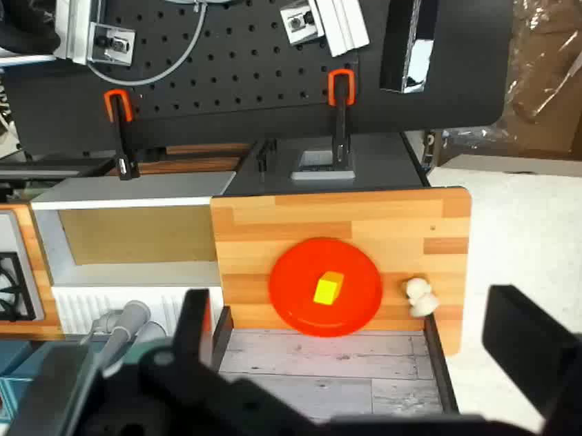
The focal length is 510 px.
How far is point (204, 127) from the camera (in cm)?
66.2
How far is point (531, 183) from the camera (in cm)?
125.1
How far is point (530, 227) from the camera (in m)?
1.294
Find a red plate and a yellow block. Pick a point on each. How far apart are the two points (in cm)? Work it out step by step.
Red plate: at (295, 286), depth ≈ 85.2 cm
Yellow block: at (328, 287), depth ≈ 81.6 cm
Gap in the image plane ≈ 5.1 cm
Depth gap = 85.2 - 81.6 = 3.6 cm
Distance = sqrt(gap in the image plane^2 + depth gap^2) = sqrt(5.1^2 + 3.6^2) = 6.2 cm
